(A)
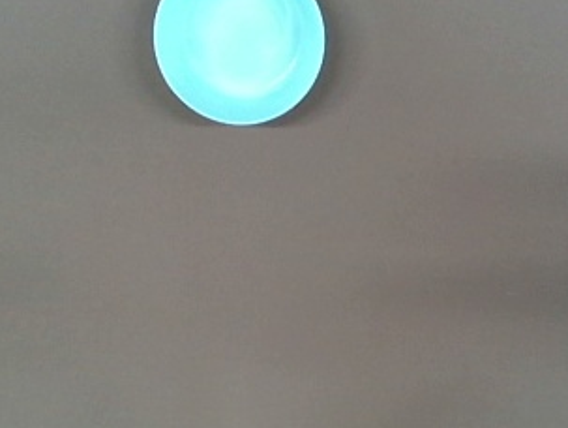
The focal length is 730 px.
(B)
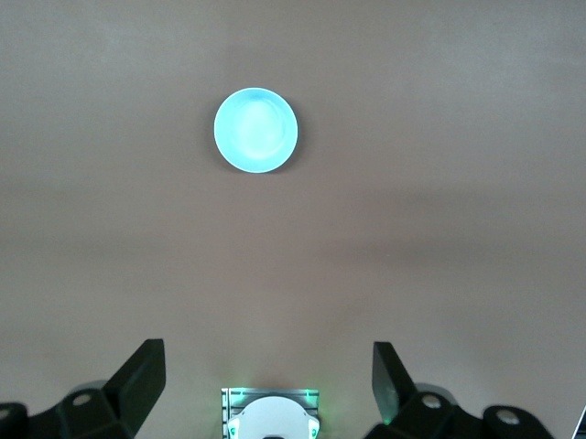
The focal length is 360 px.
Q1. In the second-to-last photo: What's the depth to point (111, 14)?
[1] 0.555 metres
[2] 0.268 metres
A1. 1

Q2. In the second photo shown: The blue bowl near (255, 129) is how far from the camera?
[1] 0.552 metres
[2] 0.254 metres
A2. 1

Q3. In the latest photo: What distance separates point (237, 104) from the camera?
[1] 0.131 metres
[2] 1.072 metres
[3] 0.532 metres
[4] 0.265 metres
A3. 3

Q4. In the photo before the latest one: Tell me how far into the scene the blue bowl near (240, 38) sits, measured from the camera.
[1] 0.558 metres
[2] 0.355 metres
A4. 1

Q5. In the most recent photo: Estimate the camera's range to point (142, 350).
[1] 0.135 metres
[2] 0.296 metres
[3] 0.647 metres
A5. 1

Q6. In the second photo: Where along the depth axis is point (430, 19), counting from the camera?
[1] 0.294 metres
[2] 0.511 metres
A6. 2

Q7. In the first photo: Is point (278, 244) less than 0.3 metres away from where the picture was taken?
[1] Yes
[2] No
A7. 2

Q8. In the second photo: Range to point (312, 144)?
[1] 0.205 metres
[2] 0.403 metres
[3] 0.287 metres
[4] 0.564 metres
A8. 4

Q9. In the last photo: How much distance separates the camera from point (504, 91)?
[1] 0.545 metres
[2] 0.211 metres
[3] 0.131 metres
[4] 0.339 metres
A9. 1

